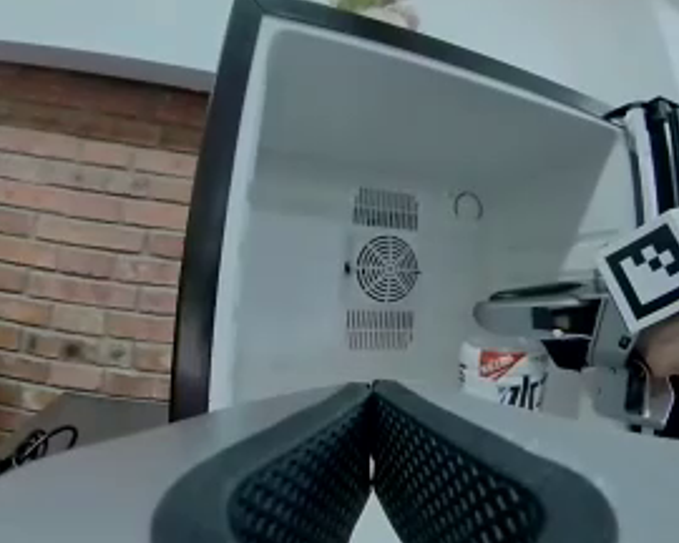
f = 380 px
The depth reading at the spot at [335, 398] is 10 centimetres.
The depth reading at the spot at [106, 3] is 58 centimetres.
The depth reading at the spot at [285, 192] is 43 centimetres.
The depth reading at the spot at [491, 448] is 7 centimetres.
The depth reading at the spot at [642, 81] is 95 centimetres.
